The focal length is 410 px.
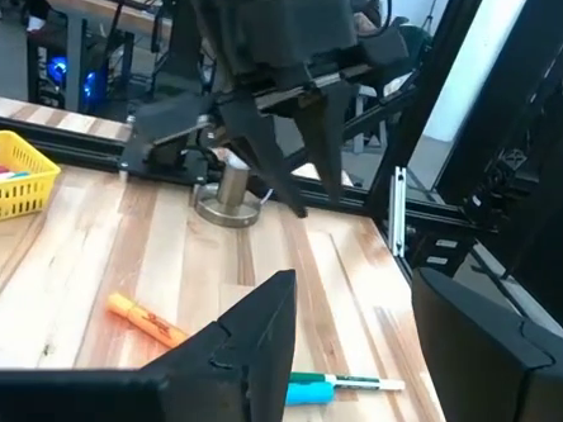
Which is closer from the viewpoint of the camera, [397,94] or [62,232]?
[62,232]

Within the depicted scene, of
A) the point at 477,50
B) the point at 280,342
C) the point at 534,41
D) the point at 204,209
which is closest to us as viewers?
the point at 280,342

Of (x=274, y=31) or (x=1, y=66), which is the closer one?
(x=274, y=31)

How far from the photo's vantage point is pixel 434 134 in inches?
150.20

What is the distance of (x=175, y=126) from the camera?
23.2cm

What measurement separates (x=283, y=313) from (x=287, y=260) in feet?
1.572

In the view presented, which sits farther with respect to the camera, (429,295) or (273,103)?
(273,103)

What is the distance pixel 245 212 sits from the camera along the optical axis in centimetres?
60.4

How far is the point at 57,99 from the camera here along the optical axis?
7.382 feet

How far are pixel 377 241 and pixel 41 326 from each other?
47.4cm

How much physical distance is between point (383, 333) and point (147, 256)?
0.294m

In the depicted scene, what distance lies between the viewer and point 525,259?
2.365 meters

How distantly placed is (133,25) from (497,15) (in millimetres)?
2864

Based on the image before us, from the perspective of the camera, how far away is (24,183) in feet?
1.551

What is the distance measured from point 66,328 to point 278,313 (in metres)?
0.370

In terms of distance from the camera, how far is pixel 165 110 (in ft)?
0.753

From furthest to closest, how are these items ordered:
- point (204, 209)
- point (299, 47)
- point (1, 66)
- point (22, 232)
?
point (1, 66)
point (204, 209)
point (22, 232)
point (299, 47)

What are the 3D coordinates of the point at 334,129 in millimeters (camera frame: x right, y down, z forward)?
(36, -54, 275)

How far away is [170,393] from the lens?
0.037 m

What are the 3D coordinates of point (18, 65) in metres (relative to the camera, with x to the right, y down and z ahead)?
(-1.804, -1.005, 3.011)

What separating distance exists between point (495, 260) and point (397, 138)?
2.338 m

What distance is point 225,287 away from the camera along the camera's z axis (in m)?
0.485

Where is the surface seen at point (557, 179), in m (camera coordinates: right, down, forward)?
(1.583, -0.183, 2.208)
